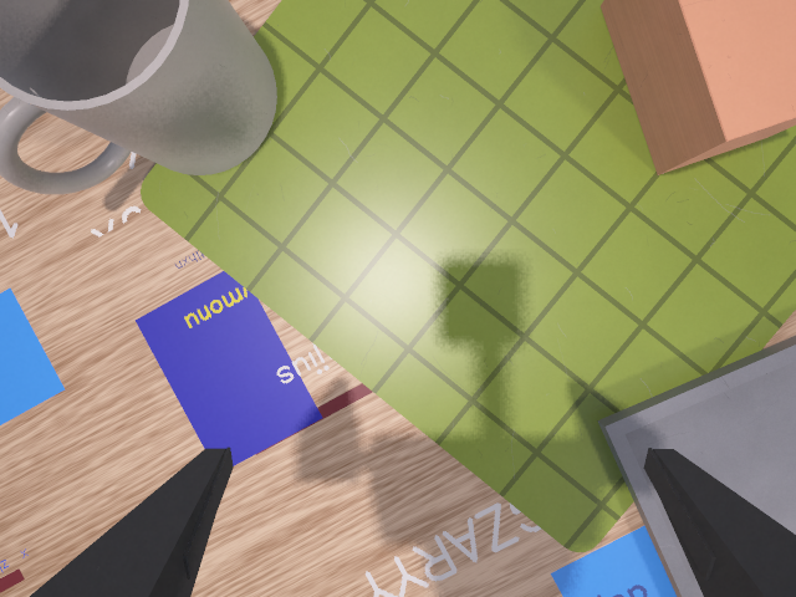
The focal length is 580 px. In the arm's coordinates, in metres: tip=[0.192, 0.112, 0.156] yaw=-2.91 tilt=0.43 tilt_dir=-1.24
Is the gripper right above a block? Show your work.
Block: pixel (705, 72)
Going straight down, the gripper lands at: (432, 372)
Offset right in the image ≈ 0.106 m
Offset up in the image ≈ 0.128 m
Image right, in the arm's axes = (cos(yaw), sin(yaw)) = (cos(-2.91), sin(-2.91)) = (-0.973, -0.230)
Image up, in the arm's axes = (-sin(yaw), cos(yaw)) = (0.230, -0.973)
Move = offset right × image right + offset up × image up = 0.106 × (-0.973, -0.230) + 0.128 × (0.230, -0.973) = (-0.074, -0.149) m
Goal = tip + move = (0.192, 0.112) + (-0.074, -0.149) = (0.118, -0.037) m
Length of the move = √((-0.074)² + (-0.149)²) = 0.166 m
Lined up (within 0.02 m)? 0.166 ≥ 0.02, so no
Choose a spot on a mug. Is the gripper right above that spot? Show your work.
Mug: pixel (153, 116)
Going straight down, the gripper lands at: (432, 372)
Offset right in the image ≈ -0.104 m
Offset up in the image ≈ 0.108 m
Image right, in the arm's axes = (cos(yaw), sin(yaw)) = (cos(-2.91), sin(-2.91)) = (-0.973, -0.230)
Image up, in the arm's axes = (-sin(yaw), cos(yaw)) = (0.230, -0.973)
Move = offset right × image right + offset up × image up = -0.104 × (-0.973, -0.230) + 0.108 × (0.230, -0.973) = (0.126, -0.081) m
Goal = tip + move = (0.192, 0.112) + (0.126, -0.081) = (0.318, 0.031) m
Length of the move = √(0.126² + (-0.081)²) = 0.150 m
Lined up (within 0.02 m)? 0.150 ≥ 0.02, so no
